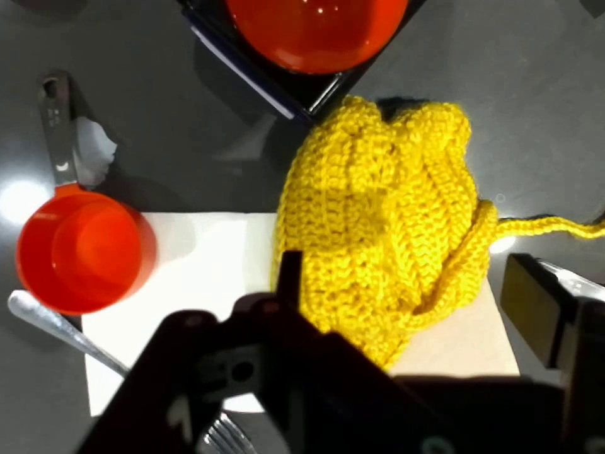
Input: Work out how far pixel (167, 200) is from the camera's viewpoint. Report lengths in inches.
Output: Around 12.6 in
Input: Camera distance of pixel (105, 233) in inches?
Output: Around 12.2 in
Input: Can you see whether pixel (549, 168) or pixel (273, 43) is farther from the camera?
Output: Pixel (549, 168)
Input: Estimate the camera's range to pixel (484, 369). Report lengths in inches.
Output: Around 13.9 in
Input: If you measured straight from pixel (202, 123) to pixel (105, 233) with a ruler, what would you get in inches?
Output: Around 3.8 in
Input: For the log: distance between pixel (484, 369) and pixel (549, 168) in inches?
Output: Around 6.3 in
